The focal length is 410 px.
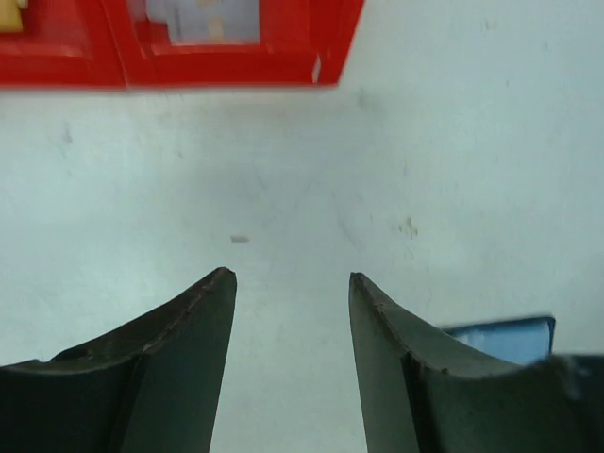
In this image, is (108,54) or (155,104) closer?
(108,54)

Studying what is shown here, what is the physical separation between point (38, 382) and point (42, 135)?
9.99 inches

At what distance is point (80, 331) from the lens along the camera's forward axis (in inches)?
11.00

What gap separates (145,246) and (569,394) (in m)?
0.275

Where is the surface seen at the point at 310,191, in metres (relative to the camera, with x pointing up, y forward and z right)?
(0.025, 0.287, 0.006)

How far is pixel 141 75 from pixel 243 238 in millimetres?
121

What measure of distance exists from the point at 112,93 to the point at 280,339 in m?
0.203

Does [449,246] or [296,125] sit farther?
[449,246]

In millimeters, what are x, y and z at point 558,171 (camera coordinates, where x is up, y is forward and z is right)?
(44, 320, 203)

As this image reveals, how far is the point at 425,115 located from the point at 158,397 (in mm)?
267

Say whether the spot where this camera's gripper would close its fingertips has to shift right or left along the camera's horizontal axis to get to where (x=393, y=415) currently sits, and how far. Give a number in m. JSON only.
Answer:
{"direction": "right", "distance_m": 0.021}

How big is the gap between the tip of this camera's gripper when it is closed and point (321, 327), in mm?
175

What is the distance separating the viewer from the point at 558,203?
327 millimetres

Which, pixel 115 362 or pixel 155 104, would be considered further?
pixel 155 104

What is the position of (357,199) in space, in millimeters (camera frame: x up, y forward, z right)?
(19, 295, 40)

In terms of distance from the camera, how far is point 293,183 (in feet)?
0.930

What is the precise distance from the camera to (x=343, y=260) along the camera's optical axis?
0.997 ft

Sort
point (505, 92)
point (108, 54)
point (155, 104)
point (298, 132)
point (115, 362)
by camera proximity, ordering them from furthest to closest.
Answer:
point (505, 92)
point (298, 132)
point (155, 104)
point (108, 54)
point (115, 362)

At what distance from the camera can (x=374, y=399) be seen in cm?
9.3

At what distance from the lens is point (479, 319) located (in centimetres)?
33.9

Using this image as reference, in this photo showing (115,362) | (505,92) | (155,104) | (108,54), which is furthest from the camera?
(505,92)

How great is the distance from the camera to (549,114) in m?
0.308

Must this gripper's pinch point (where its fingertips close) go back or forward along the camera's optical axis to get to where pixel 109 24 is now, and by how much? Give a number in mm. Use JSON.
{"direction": "forward", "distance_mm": 36}

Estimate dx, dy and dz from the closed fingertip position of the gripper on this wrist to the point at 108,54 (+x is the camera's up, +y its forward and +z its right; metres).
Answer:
(0.103, 0.050, -0.090)

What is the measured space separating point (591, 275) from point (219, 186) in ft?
1.063

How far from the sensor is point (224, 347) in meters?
0.134

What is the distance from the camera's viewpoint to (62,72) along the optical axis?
209mm
